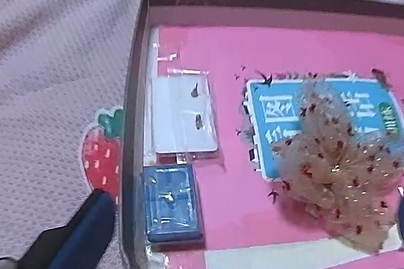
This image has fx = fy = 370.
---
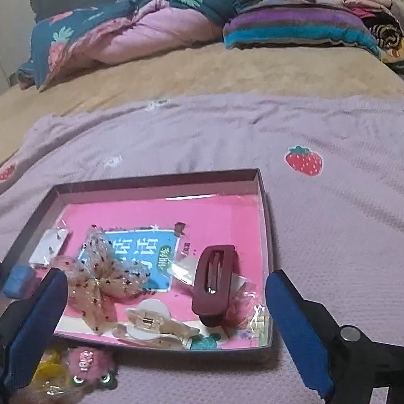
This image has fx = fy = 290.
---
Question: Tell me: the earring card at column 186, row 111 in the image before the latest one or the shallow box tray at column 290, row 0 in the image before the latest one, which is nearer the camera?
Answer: the earring card

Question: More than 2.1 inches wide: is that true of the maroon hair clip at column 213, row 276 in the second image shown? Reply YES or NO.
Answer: NO

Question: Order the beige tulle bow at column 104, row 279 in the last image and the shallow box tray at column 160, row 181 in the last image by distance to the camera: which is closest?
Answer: the beige tulle bow

